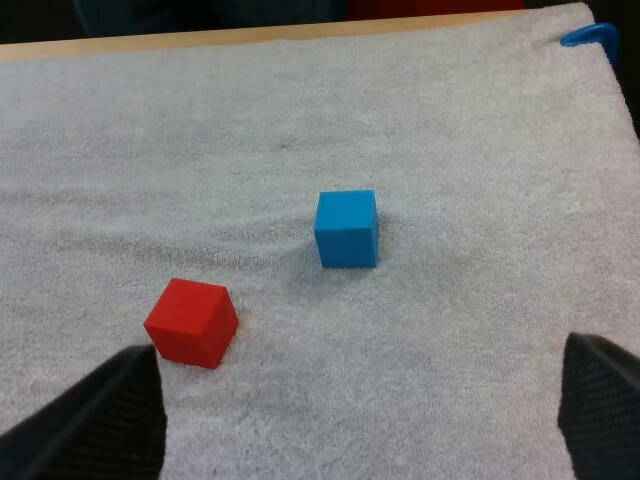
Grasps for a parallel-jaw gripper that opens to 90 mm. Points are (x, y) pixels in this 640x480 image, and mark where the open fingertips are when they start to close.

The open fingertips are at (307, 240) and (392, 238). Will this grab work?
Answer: Yes

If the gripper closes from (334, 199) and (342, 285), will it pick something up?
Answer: Yes

